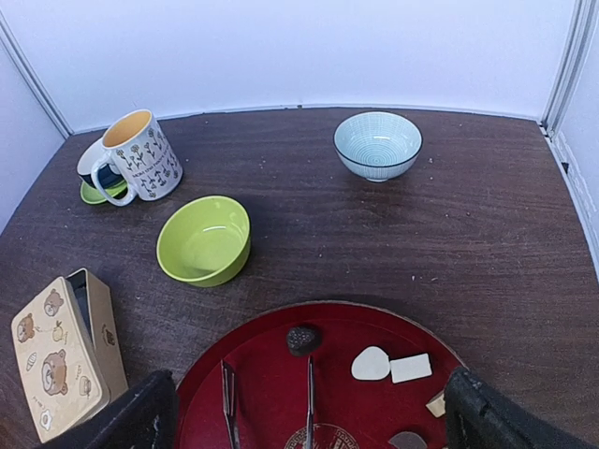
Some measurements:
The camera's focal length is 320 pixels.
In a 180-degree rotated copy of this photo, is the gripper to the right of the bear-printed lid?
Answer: No
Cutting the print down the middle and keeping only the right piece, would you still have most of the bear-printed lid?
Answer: No
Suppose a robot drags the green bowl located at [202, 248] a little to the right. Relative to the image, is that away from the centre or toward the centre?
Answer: Toward the centre
